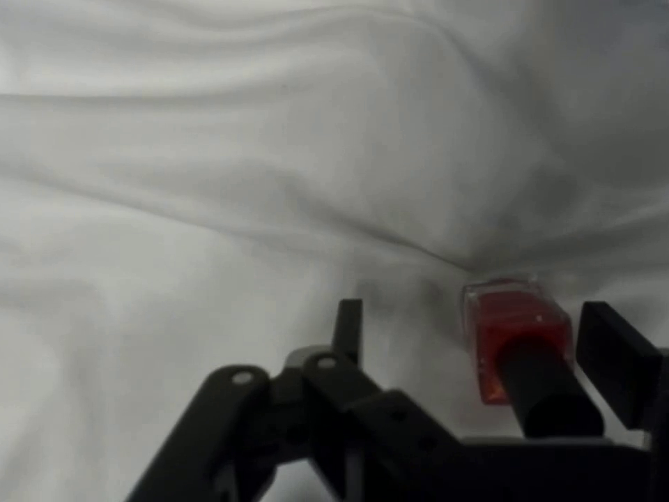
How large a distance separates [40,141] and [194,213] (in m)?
0.061

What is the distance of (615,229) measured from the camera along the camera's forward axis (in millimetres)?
169

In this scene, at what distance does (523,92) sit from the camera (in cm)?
16.6

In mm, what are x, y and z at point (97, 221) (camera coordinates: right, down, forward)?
(-86, -11, 196)

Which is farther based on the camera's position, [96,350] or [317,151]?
[96,350]

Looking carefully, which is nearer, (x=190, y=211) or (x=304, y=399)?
(x=304, y=399)

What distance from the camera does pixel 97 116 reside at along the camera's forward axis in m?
0.189

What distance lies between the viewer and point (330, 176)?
7.10 inches

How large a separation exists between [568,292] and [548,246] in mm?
18

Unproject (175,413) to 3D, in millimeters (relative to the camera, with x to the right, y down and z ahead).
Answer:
(-61, 63, 205)

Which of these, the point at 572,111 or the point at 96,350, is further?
the point at 96,350

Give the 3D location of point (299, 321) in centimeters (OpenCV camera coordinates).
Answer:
(-1.3, 2.6, 19.1)

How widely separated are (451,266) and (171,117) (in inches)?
4.39

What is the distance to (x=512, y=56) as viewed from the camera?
0.542 feet

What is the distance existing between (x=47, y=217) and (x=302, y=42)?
0.374 ft

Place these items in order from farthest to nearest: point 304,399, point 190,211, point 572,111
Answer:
point 190,211 > point 572,111 > point 304,399

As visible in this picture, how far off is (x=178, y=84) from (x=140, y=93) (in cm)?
1.4

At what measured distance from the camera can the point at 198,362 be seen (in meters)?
0.200

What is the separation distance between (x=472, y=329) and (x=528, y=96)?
0.080 metres

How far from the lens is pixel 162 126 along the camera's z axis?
0.611 ft

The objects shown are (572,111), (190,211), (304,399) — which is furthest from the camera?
(190,211)

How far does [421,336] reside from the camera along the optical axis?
7.27 inches

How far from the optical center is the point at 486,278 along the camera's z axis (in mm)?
178
